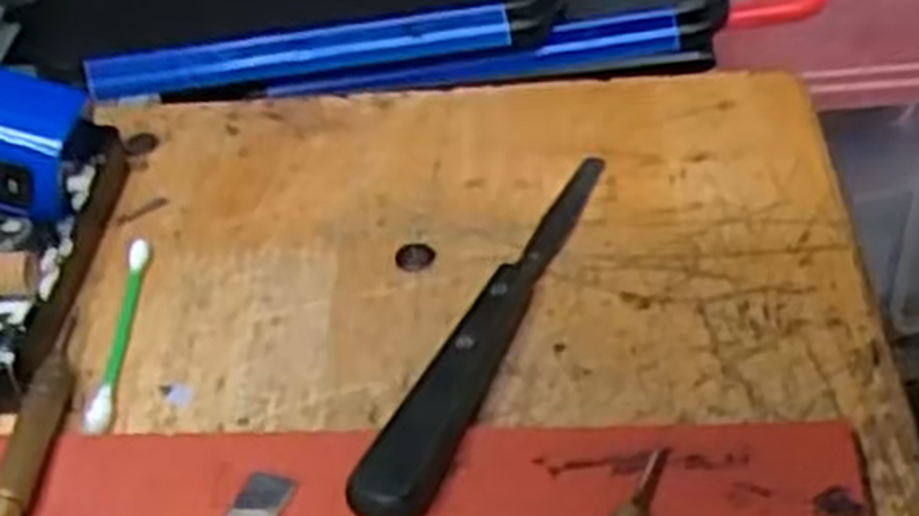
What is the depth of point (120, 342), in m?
0.310
